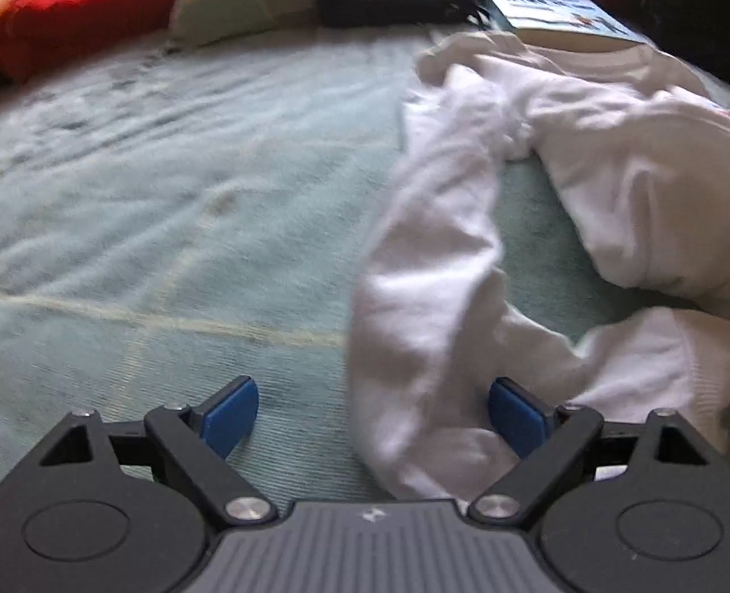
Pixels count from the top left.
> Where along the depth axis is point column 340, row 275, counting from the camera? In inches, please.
7.8
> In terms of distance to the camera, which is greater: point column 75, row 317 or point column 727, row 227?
point column 75, row 317
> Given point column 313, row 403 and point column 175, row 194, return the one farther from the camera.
point column 175, row 194
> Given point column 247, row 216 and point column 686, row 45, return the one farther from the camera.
point column 686, row 45
